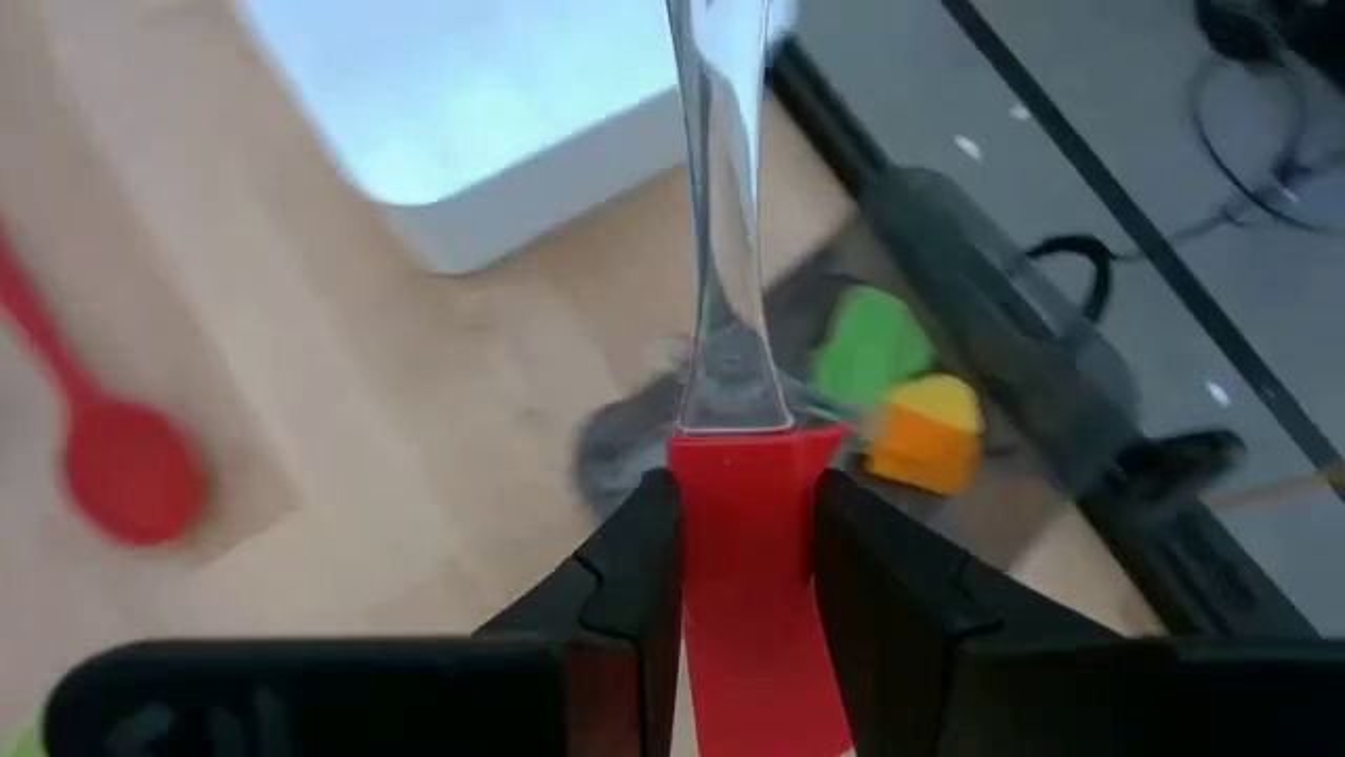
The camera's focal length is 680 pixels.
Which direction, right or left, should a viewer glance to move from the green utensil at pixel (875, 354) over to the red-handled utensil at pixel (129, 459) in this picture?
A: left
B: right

A: left

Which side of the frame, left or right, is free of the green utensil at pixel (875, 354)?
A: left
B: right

A: left

